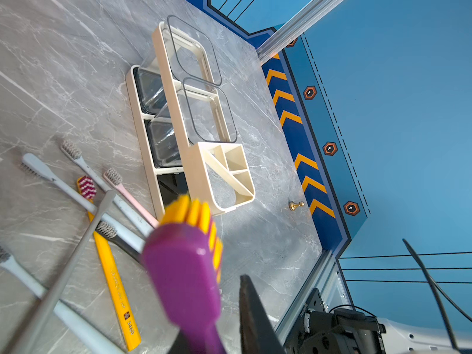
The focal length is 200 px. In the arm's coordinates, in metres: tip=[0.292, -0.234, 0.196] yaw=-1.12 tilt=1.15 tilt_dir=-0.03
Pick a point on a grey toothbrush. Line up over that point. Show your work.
Grey toothbrush: at (39, 320)
Where the gripper would land: (102, 283)
Gap right in the image ≈ -0.043 m
Gap up in the image ≈ -0.026 m
Image right, in the arm's axes = (cos(yaw), sin(yaw)) = (cos(-1.12), sin(-1.12)) = (0.436, -0.900)
Image up, in the arm's axes = (-sin(yaw), cos(yaw)) = (0.900, 0.436)
Move = gap right × image right + gap up × image up = -0.043 × (0.436, -0.900) + (-0.026) × (0.900, 0.436) = (-0.042, 0.027) m
Target = tip + move = (0.292, -0.234) + (-0.042, 0.027) = (0.250, -0.207) m
Distance to move = √((-0.042)² + 0.027²) = 0.050 m
Lined up already (within 0.02 m)? 0.050 ≥ 0.02, so no
